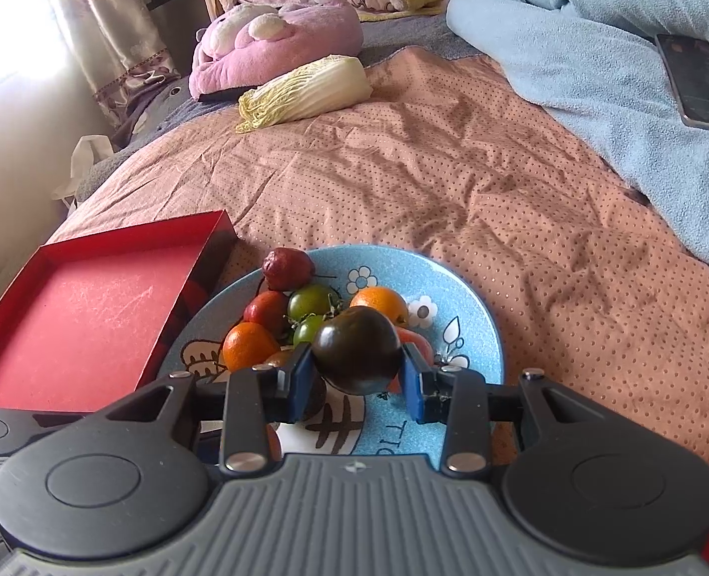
**Question:** Point to the napa cabbage.
**Answer:** column 307, row 91

**Question:** Where in the image do you see a dark tomato, and how far from the camera (in meters)?
**Answer:** column 357, row 350, 0.129 m

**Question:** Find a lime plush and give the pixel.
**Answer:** lime plush not found

**Question:** If you stretched a string from the blue cartoon plate seen at column 477, row 330 straight to the spot at column 481, row 62, how long would it be? (Unit: meters) Digits only.
**Answer:** 0.506

**Question:** Does this frame include the empty red box lid? True or false?
**Answer:** true

